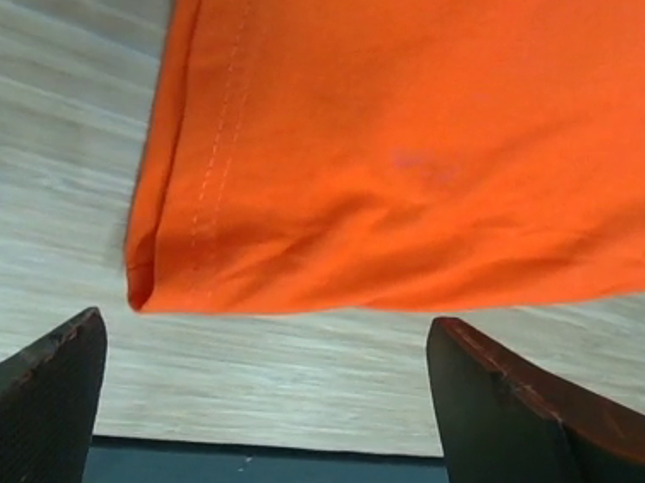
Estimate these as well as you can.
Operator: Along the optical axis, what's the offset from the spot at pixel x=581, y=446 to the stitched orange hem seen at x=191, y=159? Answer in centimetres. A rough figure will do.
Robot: About 10 cm
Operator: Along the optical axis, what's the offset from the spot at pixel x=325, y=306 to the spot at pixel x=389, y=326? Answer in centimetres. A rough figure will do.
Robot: About 4 cm
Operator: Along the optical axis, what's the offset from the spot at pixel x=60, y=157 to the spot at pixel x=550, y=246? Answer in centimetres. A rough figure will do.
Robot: About 9 cm
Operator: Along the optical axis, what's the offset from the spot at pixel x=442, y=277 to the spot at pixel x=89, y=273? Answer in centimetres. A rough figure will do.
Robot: About -4 cm
